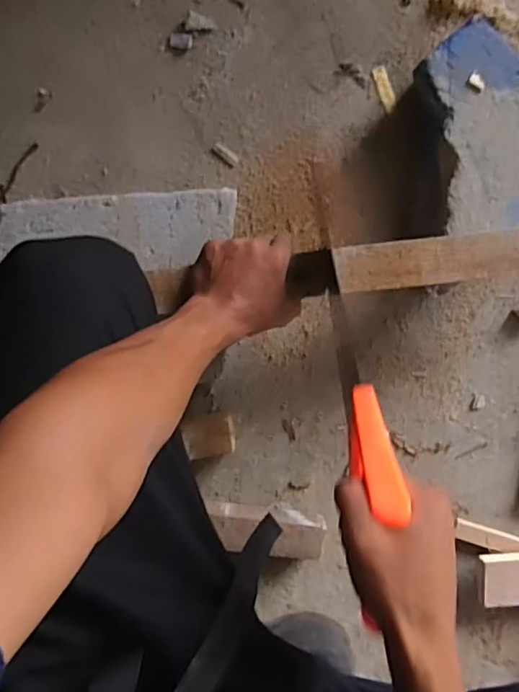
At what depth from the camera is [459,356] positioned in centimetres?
65.9

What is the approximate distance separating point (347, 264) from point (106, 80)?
0.359 metres

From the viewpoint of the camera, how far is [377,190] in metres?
0.637

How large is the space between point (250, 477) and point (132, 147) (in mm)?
412

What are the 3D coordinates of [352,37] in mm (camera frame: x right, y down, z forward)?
(108, -356, 631)

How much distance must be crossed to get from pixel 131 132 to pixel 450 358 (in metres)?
0.460

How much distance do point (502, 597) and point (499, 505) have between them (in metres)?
0.103

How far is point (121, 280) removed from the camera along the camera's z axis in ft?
1.445

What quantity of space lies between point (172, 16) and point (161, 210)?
0.244 meters

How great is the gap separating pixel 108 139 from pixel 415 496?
520mm

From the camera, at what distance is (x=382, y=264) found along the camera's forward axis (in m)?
0.533

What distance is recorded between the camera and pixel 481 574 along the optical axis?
64.0cm

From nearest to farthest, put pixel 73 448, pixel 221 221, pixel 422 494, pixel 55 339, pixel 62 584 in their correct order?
pixel 62 584 < pixel 73 448 < pixel 422 494 < pixel 55 339 < pixel 221 221

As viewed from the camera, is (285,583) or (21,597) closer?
(21,597)

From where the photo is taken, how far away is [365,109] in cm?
63.5

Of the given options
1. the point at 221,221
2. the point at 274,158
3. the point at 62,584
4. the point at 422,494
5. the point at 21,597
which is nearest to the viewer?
the point at 21,597

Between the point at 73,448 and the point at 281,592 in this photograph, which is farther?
the point at 281,592

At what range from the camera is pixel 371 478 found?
1.097ft

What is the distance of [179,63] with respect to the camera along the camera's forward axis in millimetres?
626

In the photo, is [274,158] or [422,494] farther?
[274,158]

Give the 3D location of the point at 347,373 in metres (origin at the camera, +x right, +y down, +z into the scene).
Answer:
(0.105, 0.033, 0.659)

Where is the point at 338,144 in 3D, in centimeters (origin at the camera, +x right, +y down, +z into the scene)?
(9.1, -23.3, 63.4)

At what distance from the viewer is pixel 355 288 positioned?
53.5 cm
